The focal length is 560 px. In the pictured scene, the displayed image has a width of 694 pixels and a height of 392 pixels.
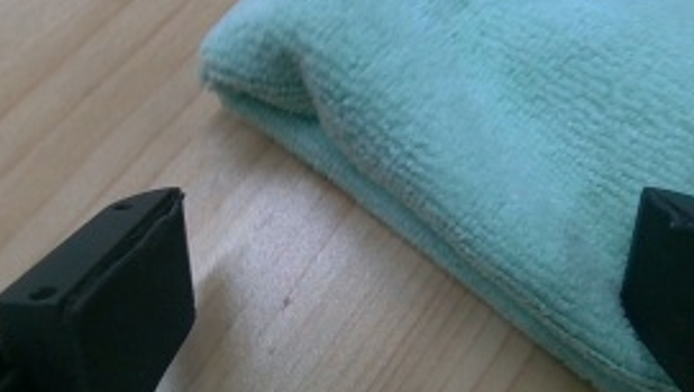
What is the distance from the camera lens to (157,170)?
4.77 inches

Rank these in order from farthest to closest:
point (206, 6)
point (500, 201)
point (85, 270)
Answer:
point (206, 6) → point (500, 201) → point (85, 270)

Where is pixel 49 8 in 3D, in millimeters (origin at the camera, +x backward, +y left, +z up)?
(-138, 71, 45)

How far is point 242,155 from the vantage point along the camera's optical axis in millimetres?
123

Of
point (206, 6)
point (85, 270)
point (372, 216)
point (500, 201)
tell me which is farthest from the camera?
point (206, 6)

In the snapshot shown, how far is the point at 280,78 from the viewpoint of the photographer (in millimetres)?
113

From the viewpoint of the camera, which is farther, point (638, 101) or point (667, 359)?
point (638, 101)

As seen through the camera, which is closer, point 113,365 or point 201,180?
point 113,365

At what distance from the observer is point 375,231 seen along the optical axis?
0.117 m

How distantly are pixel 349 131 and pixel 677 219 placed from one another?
0.181ft

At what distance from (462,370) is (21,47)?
0.402 feet

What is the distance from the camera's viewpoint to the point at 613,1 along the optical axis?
0.374 feet

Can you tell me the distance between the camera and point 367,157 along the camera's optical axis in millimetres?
101

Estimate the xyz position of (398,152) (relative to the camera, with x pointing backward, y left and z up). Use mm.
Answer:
(-98, -9, 8)

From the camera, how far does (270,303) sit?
110 mm

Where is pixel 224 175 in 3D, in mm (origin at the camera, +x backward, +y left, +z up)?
(-121, 26, 4)

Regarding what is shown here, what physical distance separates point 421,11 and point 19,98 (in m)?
0.091

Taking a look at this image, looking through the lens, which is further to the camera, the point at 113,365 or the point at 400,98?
the point at 400,98

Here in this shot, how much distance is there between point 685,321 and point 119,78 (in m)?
0.123

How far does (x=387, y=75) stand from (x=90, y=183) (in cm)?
6.7

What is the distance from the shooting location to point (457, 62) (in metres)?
0.105

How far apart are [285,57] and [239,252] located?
40mm

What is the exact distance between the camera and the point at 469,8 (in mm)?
110
